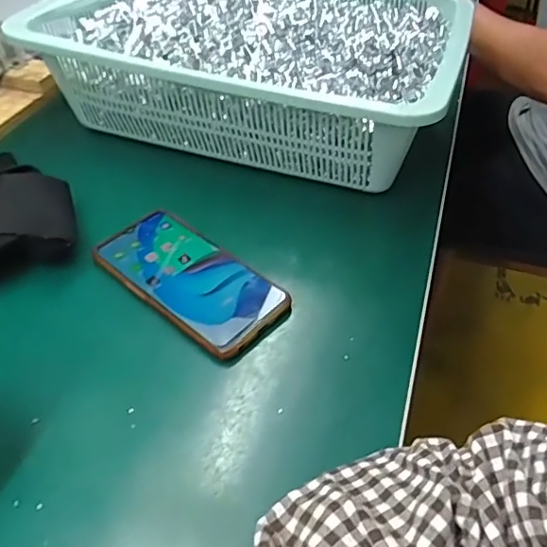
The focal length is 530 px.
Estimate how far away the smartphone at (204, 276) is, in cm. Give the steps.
Opposite edges: (124, 228), (259, 334)
Actual size parallel to the image plane ≈ 14.0 cm
Apparent size = √((259 − 124)² + (334 − 228)²) = 172 px
Depth = focal length × actual size ÷ apparent size = 530 × 14.0 ÷ 172 = 43.1 cm
